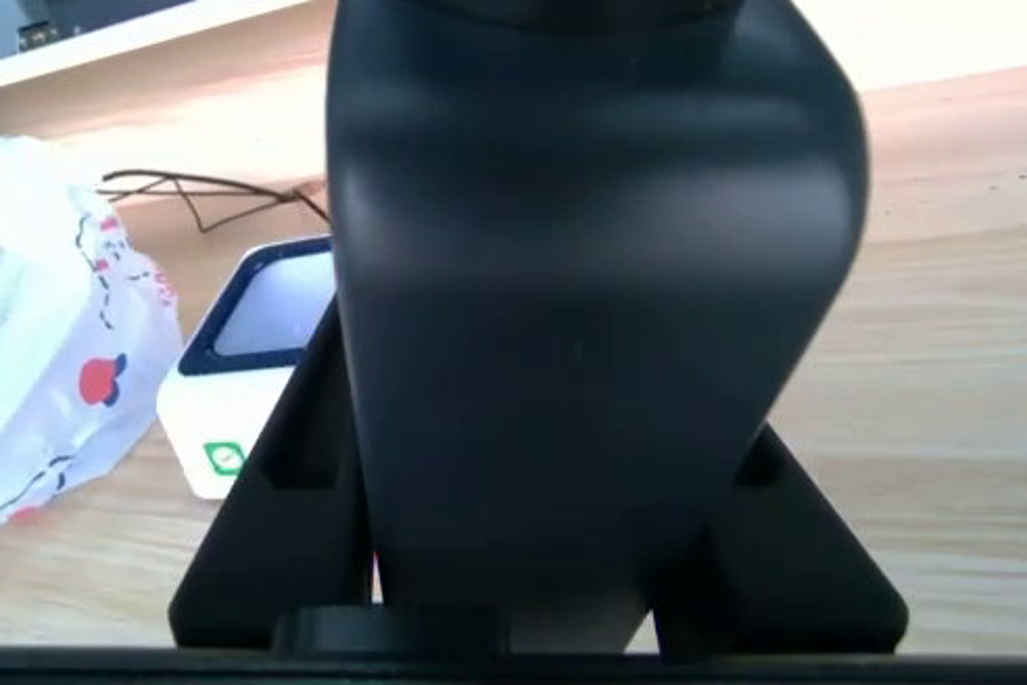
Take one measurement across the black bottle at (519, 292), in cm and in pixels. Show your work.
True span ≈ 3.6 cm
Endpoints: (339, 292), (836, 292)
Apparent span = 836 − 339 = 497 px
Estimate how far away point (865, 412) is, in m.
0.244
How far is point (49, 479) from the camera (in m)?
0.291
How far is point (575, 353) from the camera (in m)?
0.052
